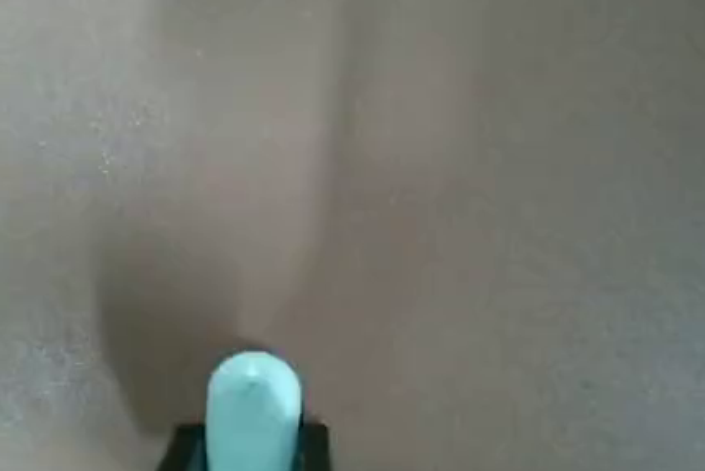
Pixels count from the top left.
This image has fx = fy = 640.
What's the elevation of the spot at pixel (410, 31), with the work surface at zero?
0 millimeters.

